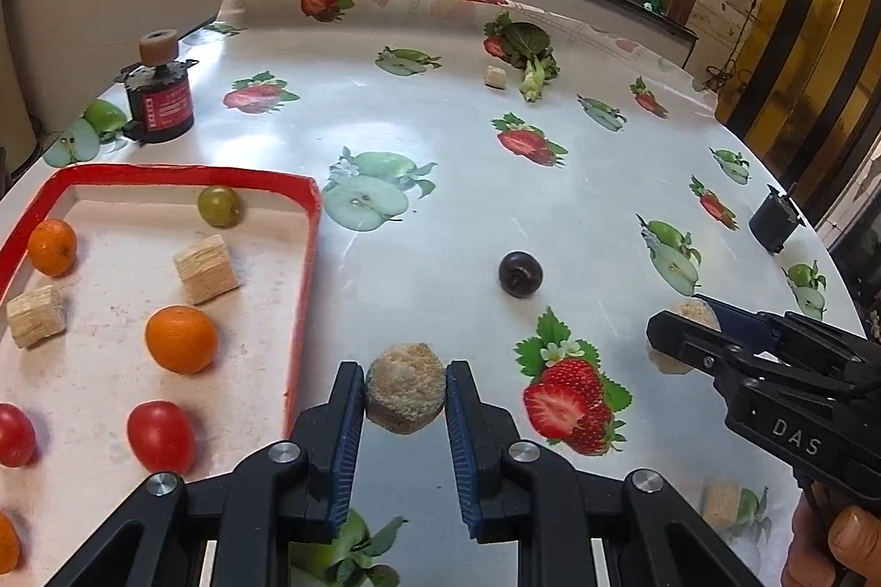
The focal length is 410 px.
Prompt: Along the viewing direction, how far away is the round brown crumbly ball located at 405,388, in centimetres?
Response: Depth: 11.2 cm.

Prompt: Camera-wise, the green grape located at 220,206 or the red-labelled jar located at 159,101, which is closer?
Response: The nearer one is the green grape.

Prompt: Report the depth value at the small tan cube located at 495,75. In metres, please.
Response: Its depth is about 0.439 m.

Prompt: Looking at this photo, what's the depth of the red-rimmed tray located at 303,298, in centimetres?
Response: The red-rimmed tray located at 303,298 sits about 19.1 cm away.

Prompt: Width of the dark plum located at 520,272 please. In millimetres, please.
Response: About 29 mm, judging by the image.

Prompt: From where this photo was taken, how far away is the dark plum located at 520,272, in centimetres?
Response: It's roughly 23.6 cm from the lens.

